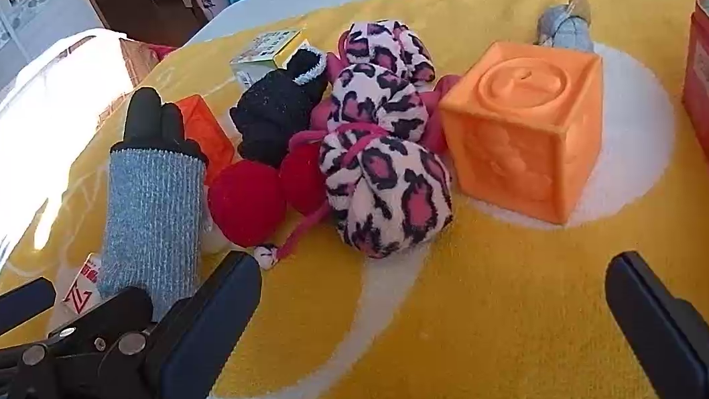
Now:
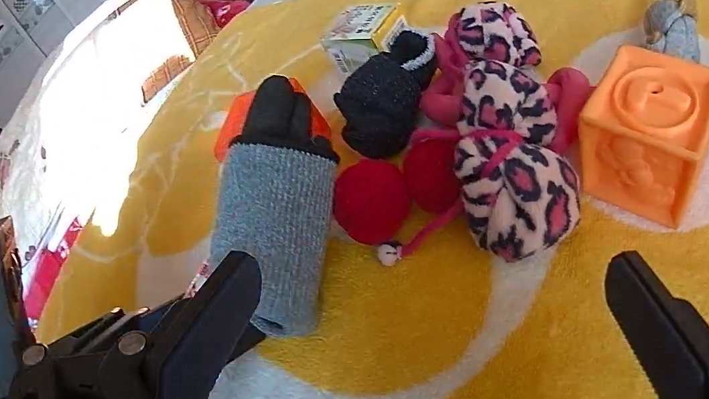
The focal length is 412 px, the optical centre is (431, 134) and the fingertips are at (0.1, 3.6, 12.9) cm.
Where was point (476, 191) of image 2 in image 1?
[336, 182]
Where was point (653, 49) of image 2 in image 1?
[533, 46]
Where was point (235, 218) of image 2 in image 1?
[117, 223]
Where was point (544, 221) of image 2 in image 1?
[401, 209]
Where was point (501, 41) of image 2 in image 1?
[386, 52]
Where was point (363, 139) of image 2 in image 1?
[252, 148]
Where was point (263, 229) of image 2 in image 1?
[137, 228]
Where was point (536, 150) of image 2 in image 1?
[397, 141]
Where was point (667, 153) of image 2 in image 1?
[531, 132]
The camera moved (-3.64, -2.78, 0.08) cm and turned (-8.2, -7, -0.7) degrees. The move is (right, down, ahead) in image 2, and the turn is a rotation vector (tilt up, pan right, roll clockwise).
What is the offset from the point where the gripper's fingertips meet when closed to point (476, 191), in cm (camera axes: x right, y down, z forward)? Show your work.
In image 1: (336, 182)
Lens distortion: small
Without the rotation = (336, 182) rotated by (8.2, 7, 0.7) degrees = (388, 122)
Shift in x = 388 - 476 = -88 px
Pixels from centre = 388 - 431 = -43 px
Depth = (focal length · move right - pixels from centre · move ahead) / shift = (412 · (-3.64) - (-43) · 0.08) / (-88) = (-1499.68 - (-3.44)) / (-88) = -1496.24 / (-88) = 17.0 cm
Right of the camera = (x - centre x) · depth / focal length = (476 - 431) · 17.0 / 412 = 1.9 cm
Down from the camera = (y - centre y) · depth / focal length = (191 - 134) · 17.0 / 412 = 2.4 cm
From the fingertips = (right, down, depth) - fingertips = (1.9, 2.4, 17.0) - (0.1, 3.6, 12.9) = (1.8, -1.2, 4.1) cm
Between the fingers? no
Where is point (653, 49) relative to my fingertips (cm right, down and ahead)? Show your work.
In image 1: (533, 46)
Lens distortion: too large to triangulate
Estimated depth ≈ 19.8 cm
Right of the camera ≈ 12.1 cm
Down from the camera ≈ -4.7 cm
From the fingertips = (right, down, depth) - fingertips = (12.1, -4.7, 19.8) - (0.1, 3.6, 12.9) = (12.0, -8.3, 6.9) cm
Between the fingers? no
